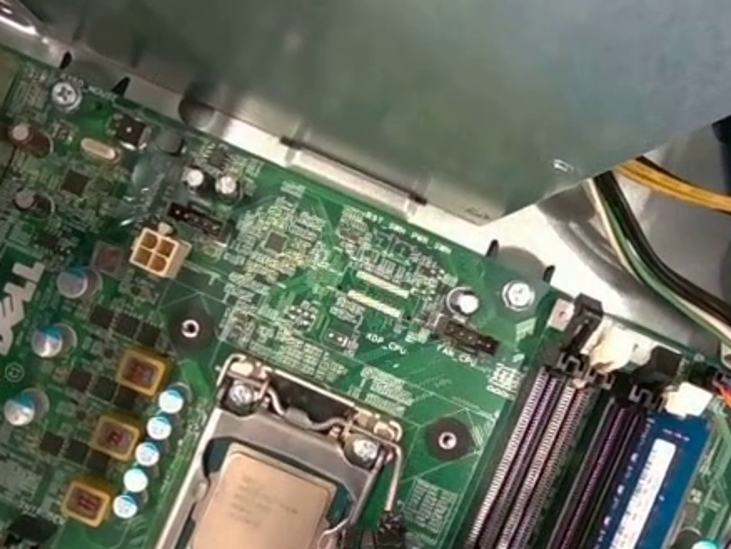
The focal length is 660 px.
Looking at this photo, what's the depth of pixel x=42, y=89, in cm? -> approx. 17.5 cm
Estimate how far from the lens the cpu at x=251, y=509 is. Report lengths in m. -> approx. 0.169 m
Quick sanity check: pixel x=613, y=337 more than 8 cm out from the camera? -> yes
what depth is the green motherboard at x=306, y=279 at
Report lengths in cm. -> approx. 17.8 cm
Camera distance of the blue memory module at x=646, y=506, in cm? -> approx. 16.1 cm
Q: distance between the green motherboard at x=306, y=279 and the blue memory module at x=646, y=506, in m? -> approx. 0.102 m
